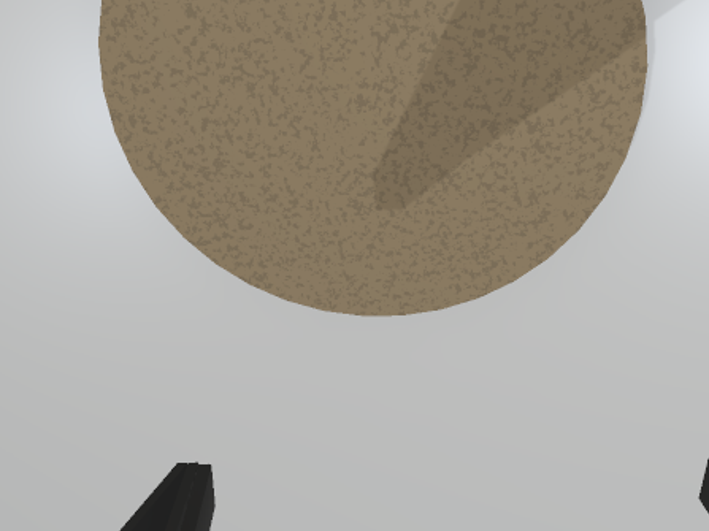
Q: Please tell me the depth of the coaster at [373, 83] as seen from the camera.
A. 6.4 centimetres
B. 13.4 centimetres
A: B
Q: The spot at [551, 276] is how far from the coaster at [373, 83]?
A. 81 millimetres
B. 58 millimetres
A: B
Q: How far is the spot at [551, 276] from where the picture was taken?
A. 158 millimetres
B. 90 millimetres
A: A
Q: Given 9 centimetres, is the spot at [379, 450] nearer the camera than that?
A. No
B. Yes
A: A
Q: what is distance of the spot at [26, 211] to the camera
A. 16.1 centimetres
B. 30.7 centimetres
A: A
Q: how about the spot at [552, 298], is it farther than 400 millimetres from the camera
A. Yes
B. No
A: B
